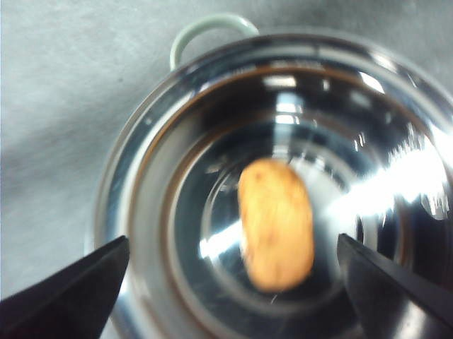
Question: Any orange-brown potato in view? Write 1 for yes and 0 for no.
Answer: 1

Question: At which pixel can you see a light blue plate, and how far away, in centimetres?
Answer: I don't see a light blue plate.

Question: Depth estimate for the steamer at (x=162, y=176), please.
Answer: 22.8 cm

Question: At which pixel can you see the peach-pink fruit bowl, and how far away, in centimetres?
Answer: I'd need a view that shows the peach-pink fruit bowl, and this one doesn't.

